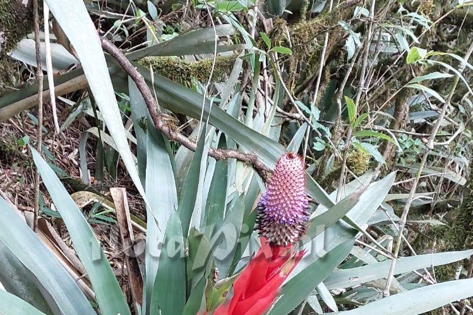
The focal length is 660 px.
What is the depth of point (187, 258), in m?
1.184
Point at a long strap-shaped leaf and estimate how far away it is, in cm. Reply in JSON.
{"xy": [90, 258], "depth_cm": 111.4}
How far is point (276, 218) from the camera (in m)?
0.890
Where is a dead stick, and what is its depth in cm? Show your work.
Position in the image: (165, 120)
Opposite edges: (100, 40), (266, 179)
Apparent size = sqrt((266 - 100)**2 + (179 - 40)**2) = 217 px
Actual size ~ 41.5 cm
Distance = focal length * actual size / apparent size = 660 * 41.5 / 217 = 126.2 cm
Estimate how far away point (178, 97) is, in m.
1.389
